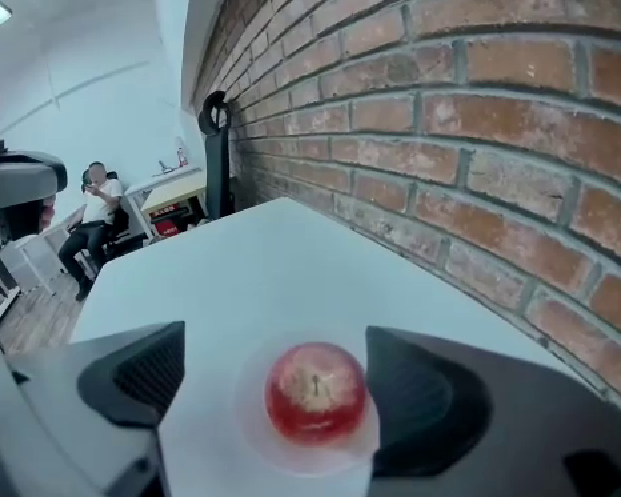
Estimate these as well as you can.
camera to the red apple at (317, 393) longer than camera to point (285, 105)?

No

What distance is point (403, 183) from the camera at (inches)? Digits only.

11.0

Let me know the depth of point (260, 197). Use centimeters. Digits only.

86.2

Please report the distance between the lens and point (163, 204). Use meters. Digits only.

0.896

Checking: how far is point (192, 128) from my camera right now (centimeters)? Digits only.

176.0

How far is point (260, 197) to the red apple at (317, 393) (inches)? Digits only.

33.1

